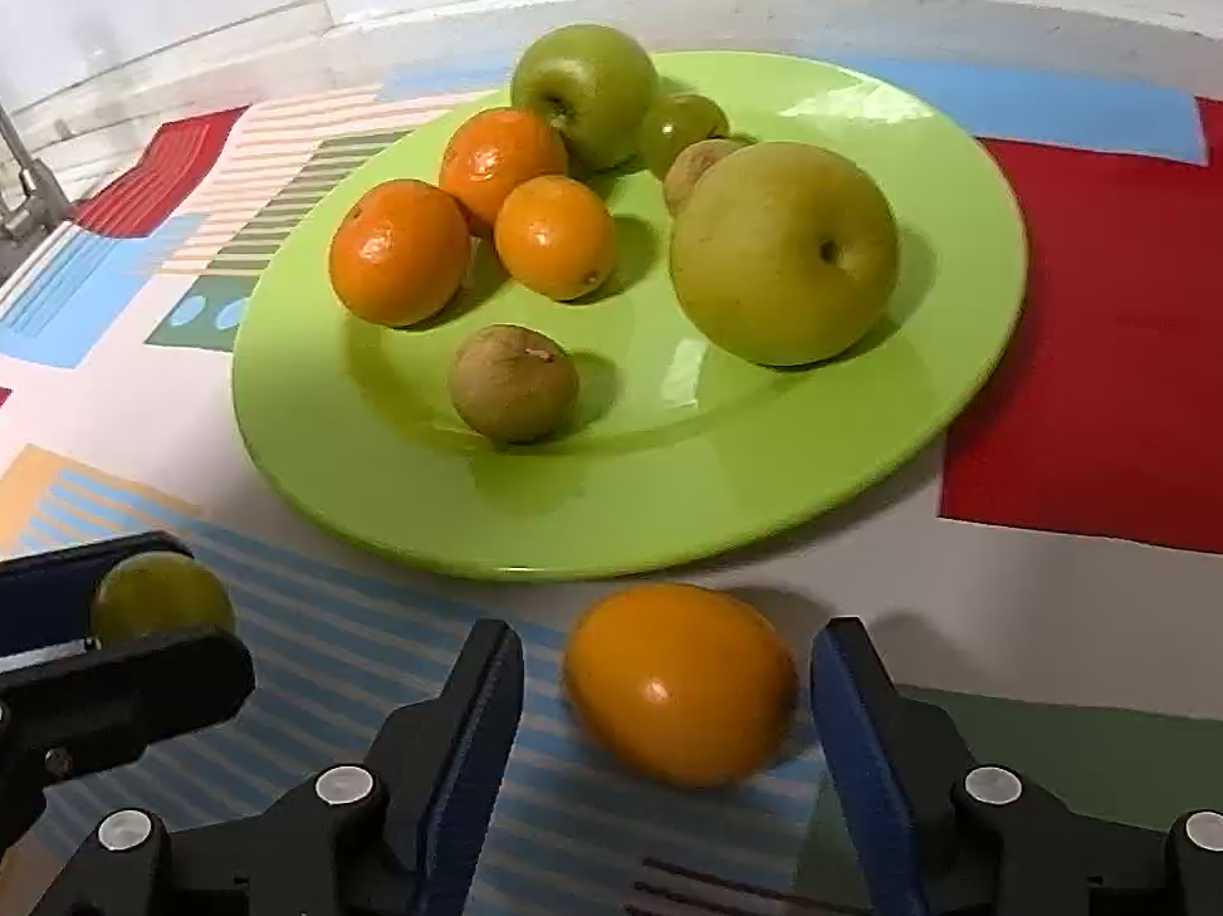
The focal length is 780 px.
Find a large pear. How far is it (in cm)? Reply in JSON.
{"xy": [786, 253], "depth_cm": 14.6}
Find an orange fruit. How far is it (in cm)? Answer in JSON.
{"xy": [679, 684], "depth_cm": 10.7}
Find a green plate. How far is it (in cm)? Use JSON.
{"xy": [955, 319], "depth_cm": 15.9}
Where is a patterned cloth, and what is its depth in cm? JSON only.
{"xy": [1219, 344], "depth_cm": 16.2}
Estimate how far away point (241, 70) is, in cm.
35.0
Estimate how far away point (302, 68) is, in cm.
34.0
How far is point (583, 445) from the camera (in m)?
0.167
